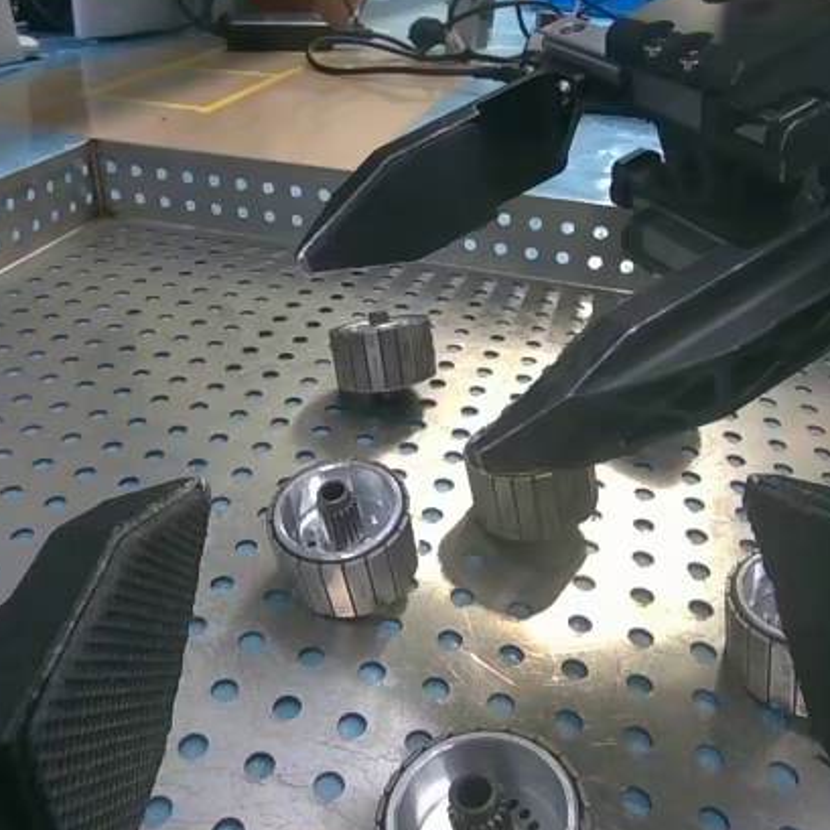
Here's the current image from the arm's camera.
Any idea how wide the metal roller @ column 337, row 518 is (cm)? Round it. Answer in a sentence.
In reality, the metal roller @ column 337, row 518 is 3 centimeters wide.

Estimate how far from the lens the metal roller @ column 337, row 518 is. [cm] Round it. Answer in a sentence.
The depth at the metal roller @ column 337, row 518 is 19 centimeters.

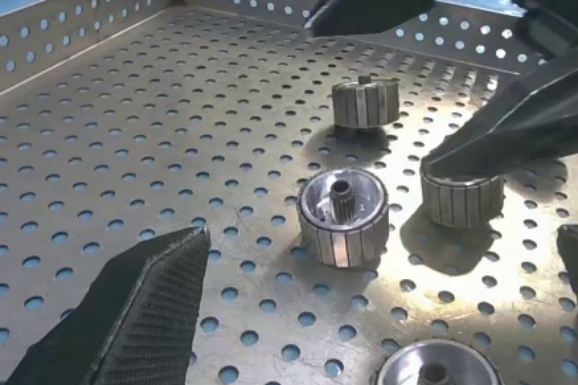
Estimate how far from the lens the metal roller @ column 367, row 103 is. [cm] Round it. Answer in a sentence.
The depth at the metal roller @ column 367, row 103 is 26 centimeters.

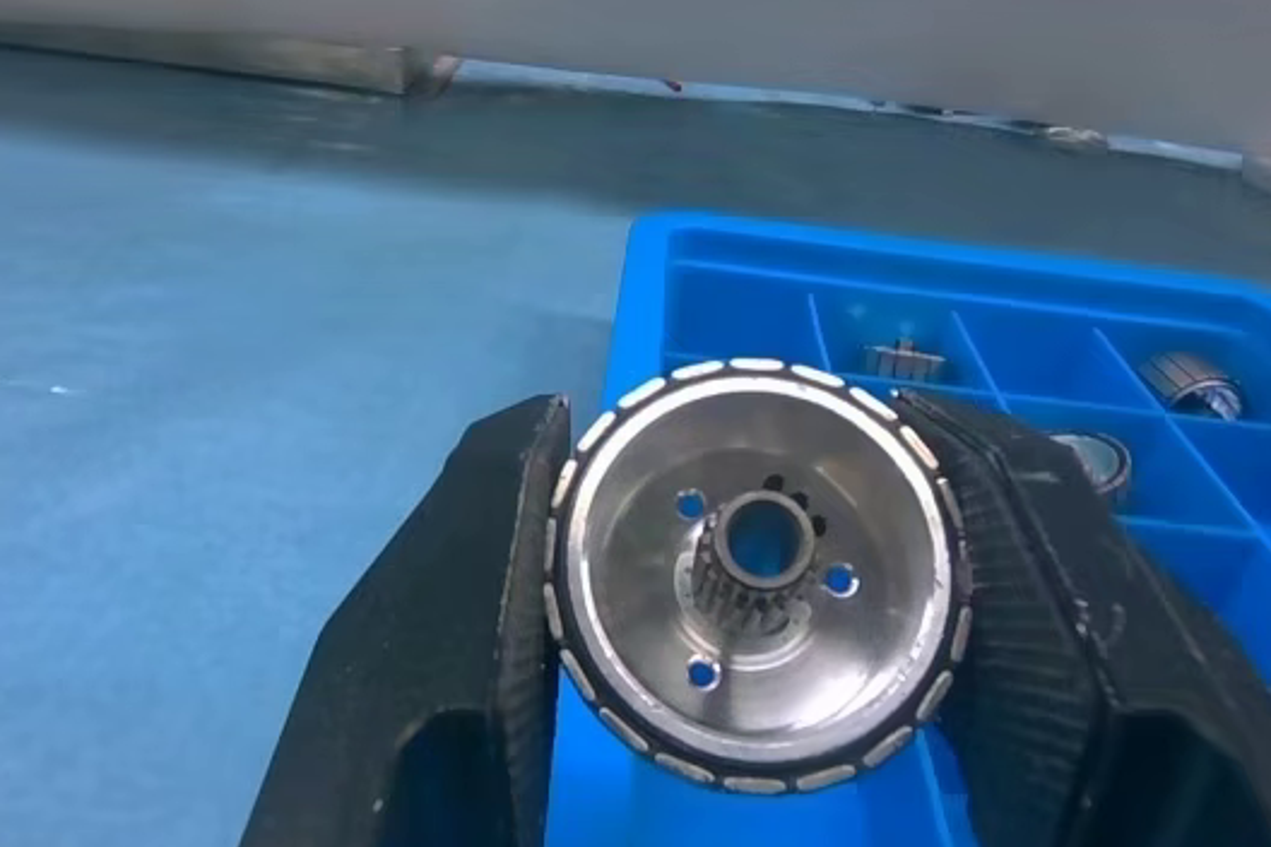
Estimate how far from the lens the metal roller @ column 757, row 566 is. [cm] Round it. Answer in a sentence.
The depth at the metal roller @ column 757, row 566 is 8 centimeters.

